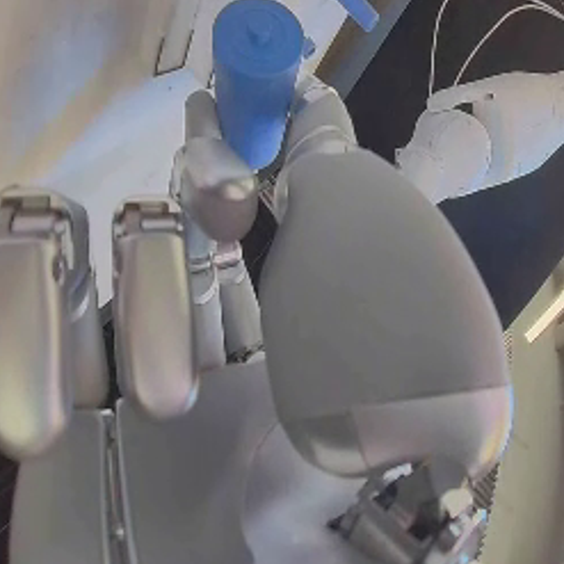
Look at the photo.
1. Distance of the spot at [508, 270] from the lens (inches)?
The depth is 37.0in.
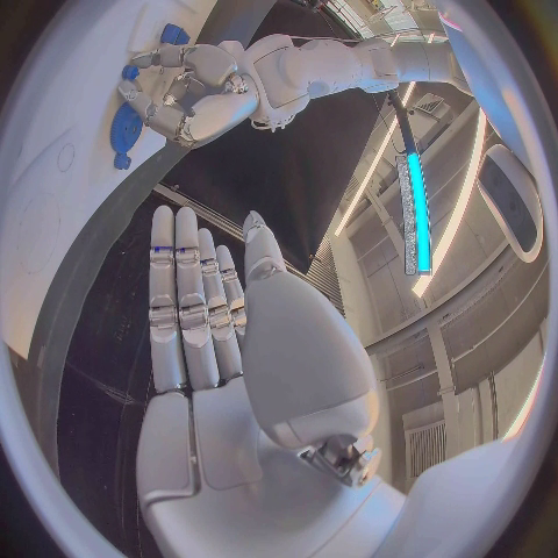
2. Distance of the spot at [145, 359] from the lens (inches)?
The depth is 19.9in.
